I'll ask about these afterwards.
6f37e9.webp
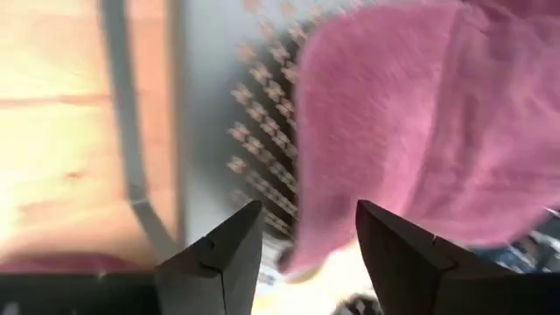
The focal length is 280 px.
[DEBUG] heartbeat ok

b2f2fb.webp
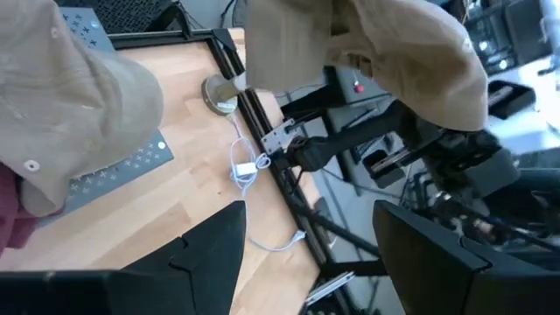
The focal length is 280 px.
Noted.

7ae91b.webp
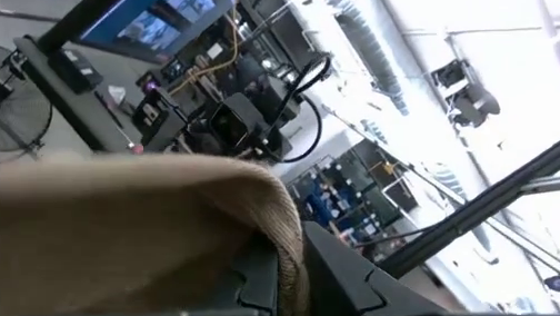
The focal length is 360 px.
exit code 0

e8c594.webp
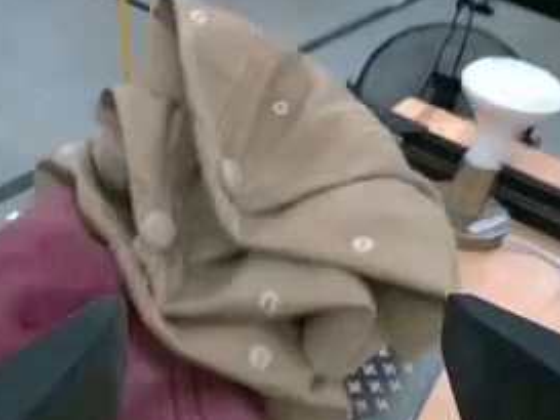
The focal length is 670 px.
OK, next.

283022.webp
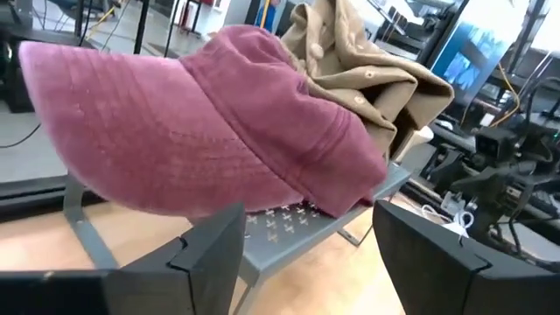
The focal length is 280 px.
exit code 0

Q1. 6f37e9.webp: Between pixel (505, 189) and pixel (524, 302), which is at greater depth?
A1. pixel (505, 189)

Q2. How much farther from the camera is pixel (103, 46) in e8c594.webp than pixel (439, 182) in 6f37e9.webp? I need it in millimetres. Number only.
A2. 2740

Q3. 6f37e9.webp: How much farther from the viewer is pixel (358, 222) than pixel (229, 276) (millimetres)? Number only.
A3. 41

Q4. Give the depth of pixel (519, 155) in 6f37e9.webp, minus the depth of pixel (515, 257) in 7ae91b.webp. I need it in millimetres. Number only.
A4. -4674

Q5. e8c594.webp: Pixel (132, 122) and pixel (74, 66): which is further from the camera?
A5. pixel (74, 66)

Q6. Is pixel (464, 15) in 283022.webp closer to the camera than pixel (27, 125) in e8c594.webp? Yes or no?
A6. Yes.

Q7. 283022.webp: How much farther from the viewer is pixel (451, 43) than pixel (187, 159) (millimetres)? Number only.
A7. 907

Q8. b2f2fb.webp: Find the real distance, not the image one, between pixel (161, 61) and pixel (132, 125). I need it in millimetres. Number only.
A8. 327

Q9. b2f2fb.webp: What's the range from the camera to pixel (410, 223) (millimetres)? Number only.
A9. 82

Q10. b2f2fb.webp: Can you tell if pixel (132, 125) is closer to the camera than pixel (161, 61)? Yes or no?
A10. Yes.

